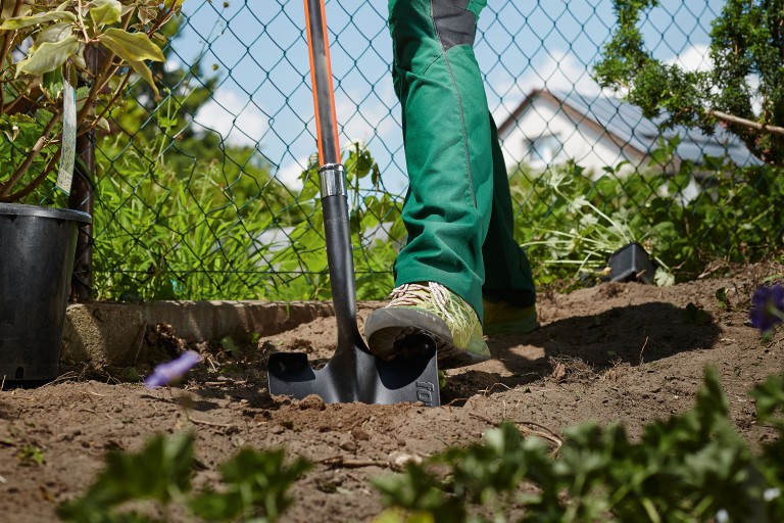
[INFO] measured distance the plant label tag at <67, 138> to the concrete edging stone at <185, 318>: 56 centimeters
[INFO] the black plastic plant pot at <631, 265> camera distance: 279 centimeters
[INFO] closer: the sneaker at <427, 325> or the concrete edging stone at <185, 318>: The sneaker
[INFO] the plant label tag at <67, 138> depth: 185 centimeters
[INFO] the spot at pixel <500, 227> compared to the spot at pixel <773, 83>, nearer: The spot at pixel <500, 227>
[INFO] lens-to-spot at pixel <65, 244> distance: 190 centimeters
